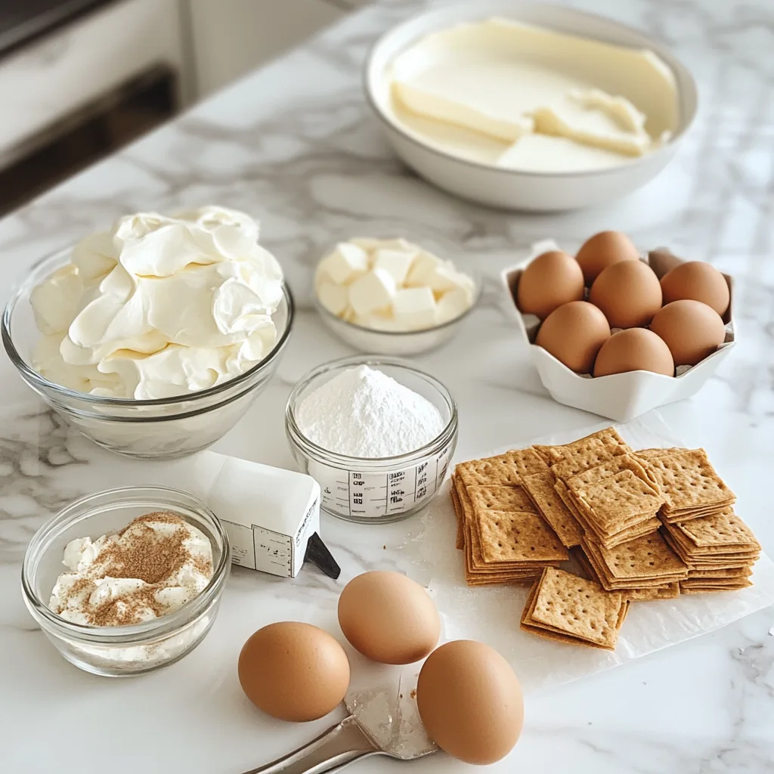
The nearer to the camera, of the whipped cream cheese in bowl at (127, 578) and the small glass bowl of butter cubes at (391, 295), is the whipped cream cheese in bowl.
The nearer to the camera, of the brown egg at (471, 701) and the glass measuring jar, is the brown egg.
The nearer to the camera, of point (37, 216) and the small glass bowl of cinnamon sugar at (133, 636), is the small glass bowl of cinnamon sugar at (133, 636).
